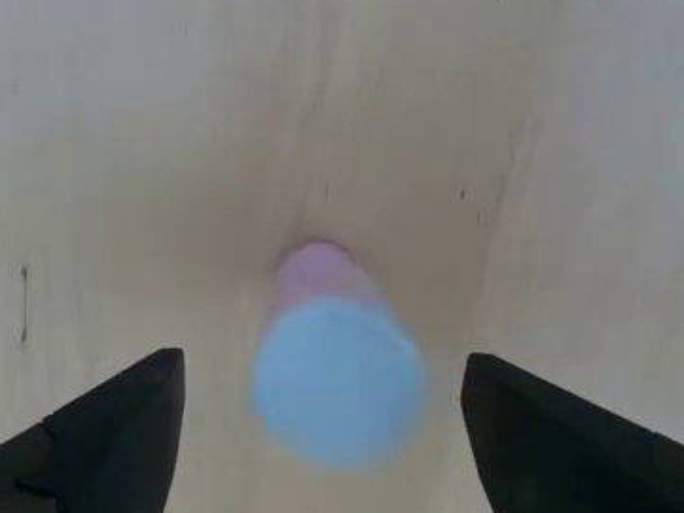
How far does the camera sit from point (179, 48)? Tell me briefly. Answer: Somewhere near 13.9 cm.
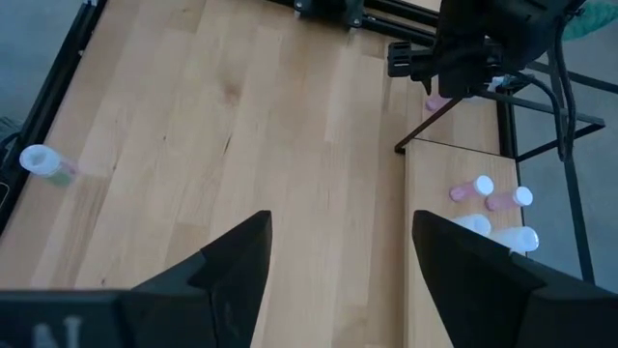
How far does the camera sit from point (590, 213)? Tell me briefly. Answer: Somewhere near 174.6 cm.
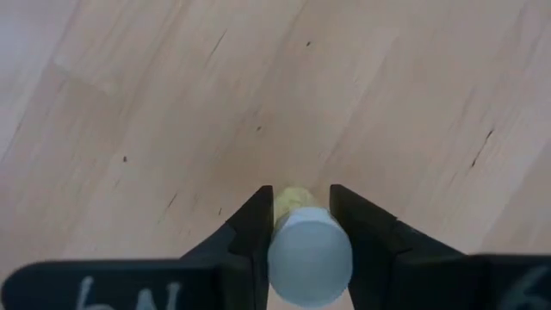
How far does the camera sit from point (510, 188)? Tell me briefly. Answer: Somewhere near 14.1 cm.
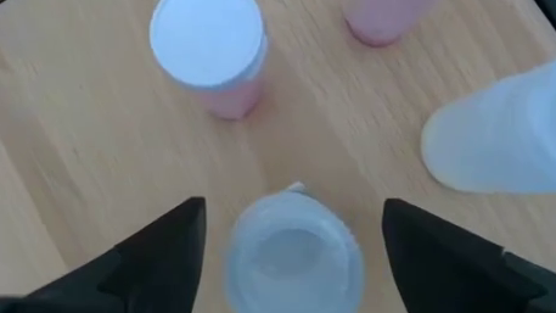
How far does the camera sit from point (548, 217)? Tell me briefly. Answer: Somewhere near 14.8 cm.
